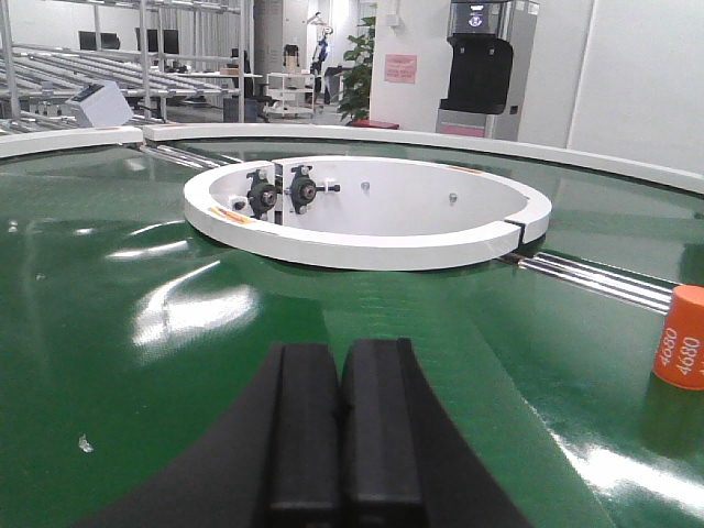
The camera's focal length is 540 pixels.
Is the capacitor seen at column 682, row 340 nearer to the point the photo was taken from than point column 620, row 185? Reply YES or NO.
YES
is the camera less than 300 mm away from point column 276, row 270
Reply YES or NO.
NO
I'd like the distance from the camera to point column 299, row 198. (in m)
1.10 m
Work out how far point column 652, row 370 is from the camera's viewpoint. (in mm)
476 mm
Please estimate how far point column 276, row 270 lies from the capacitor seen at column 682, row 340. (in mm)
405 mm
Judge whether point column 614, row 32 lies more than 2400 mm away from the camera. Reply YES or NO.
YES
